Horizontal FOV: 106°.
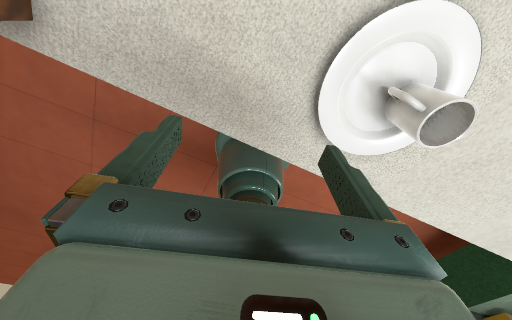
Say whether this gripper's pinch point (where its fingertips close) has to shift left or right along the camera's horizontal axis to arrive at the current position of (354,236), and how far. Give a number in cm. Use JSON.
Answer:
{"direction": "right", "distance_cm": 3.3}

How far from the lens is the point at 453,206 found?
1.801 feet

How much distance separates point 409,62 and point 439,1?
0.080 meters

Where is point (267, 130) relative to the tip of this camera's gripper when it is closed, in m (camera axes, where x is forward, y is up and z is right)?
(0.247, 0.047, 0.024)

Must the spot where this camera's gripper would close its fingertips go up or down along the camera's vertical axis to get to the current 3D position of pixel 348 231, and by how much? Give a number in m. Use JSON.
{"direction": "down", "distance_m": 0.038}

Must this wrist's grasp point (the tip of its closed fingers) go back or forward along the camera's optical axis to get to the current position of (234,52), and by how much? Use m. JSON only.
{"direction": "forward", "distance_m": 0.163}

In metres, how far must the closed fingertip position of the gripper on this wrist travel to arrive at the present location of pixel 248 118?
0.241

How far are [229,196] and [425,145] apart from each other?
2.174 ft

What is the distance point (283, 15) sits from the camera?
0.288m

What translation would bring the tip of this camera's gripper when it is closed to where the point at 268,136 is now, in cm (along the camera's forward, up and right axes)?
(25.5, 3.5, 2.7)

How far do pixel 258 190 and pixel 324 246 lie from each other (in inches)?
29.51

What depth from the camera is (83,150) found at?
1388mm

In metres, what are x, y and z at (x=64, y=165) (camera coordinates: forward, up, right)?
(1.463, -0.042, -1.445)

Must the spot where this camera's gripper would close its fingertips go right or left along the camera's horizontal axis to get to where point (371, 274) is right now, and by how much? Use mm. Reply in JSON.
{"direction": "right", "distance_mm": 33}

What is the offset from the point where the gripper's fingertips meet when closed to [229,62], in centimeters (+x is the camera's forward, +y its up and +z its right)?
(17.2, 14.9, -4.4)

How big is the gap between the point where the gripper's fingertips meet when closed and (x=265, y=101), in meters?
0.233

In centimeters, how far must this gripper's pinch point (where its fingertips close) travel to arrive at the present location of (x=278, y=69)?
23.1

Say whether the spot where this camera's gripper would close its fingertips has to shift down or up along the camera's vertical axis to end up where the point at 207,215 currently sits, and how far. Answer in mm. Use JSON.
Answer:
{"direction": "down", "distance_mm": 31}

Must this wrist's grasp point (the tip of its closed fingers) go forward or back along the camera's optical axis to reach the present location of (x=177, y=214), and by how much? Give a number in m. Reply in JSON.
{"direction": "back", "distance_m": 0.095}

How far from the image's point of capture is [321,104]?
34.9cm
